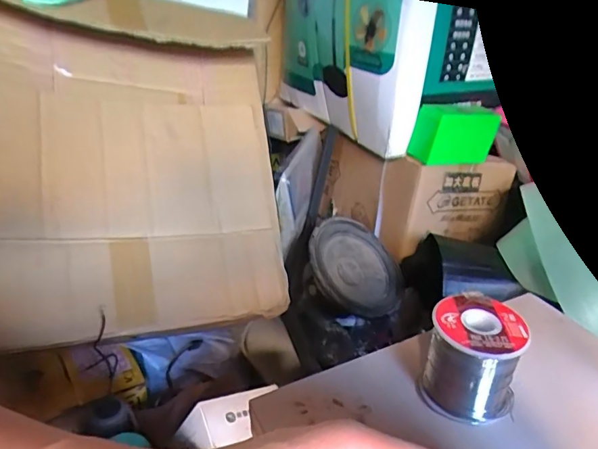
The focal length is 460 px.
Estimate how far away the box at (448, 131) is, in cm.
87.1
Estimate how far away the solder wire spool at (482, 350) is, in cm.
33.2
